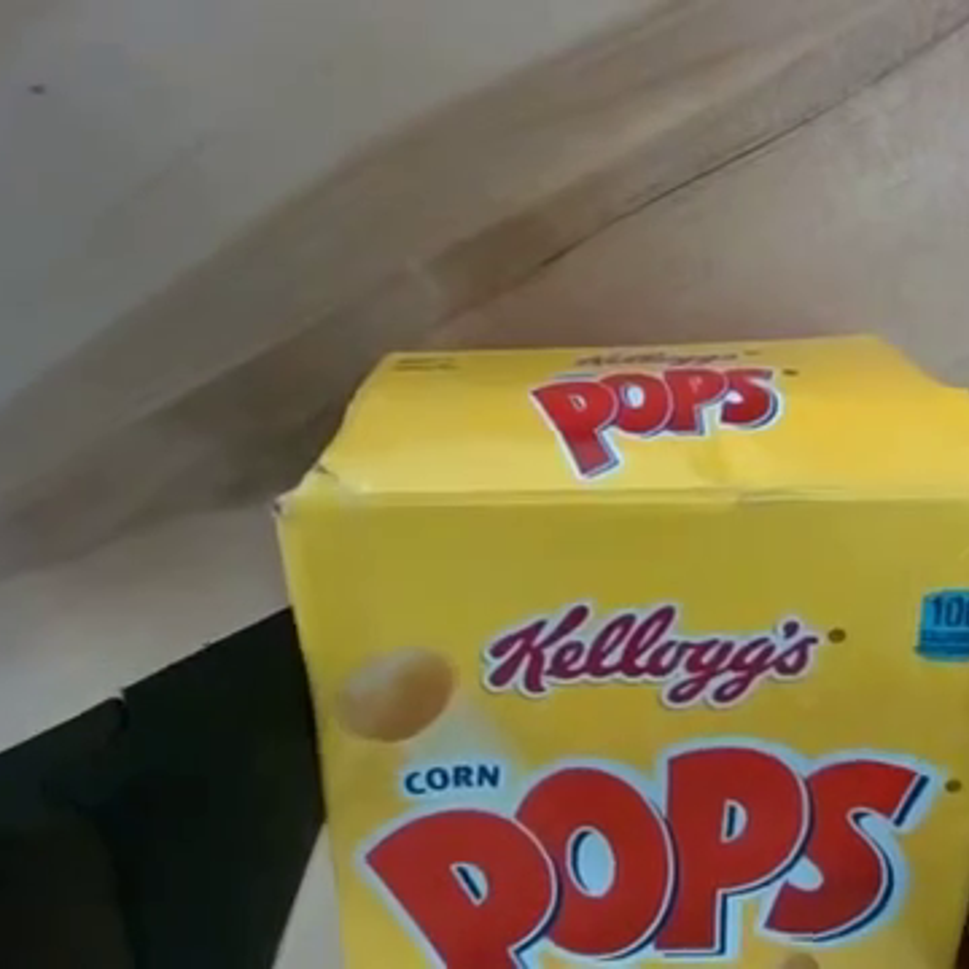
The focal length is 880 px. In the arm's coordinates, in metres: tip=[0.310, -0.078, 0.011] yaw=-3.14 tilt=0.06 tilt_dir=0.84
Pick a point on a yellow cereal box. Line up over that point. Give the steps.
Yellow cereal box: pixel (660, 561)
Spot straight below the gripper: (678, 626)
Error right in the picture ≈ -0.004 m
Error up in the picture ≈ 0.024 m
Picture right, in the arm's axes = (cos(yaw), sin(yaw)) = (cos(-3.14), sin(-3.14)) = (-1.000, -0.002)
Picture up, in the arm's axes = (-sin(yaw), cos(yaw)) = (0.002, -1.000)
Move = error right * picture right + error up * picture up = -0.004 * (-1.000, -0.002) + 0.024 * (0.002, -1.000) = (0.004, -0.024) m
Goal = tip + move = (0.310, -0.078) + (0.004, -0.024) = (0.314, -0.102) m
Length of the move = sqrt(0.004^2 + (-0.024)^2) = 0.024 m
Lined up before moving (within 0.02 m)? 0.024 >= 0.02, so no
